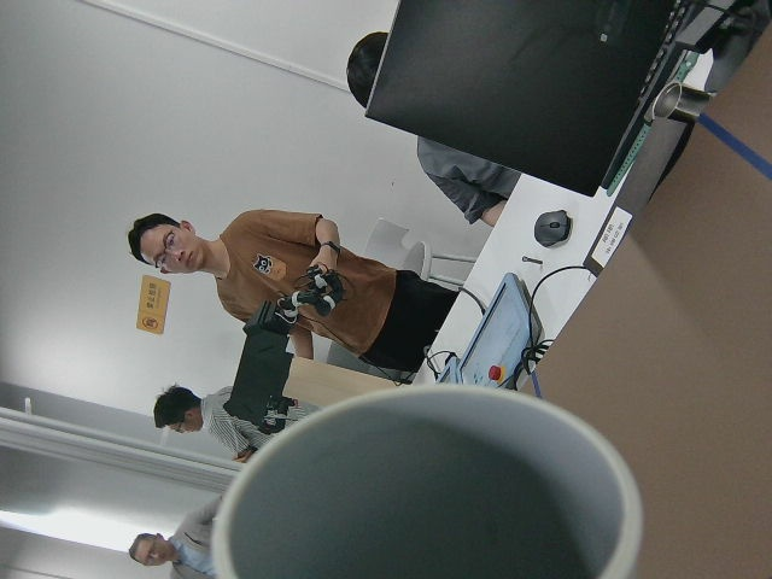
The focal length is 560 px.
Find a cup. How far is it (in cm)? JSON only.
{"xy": [436, 481], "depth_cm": 15.8}
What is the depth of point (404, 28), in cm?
62.7
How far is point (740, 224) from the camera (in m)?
0.51
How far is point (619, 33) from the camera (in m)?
0.66
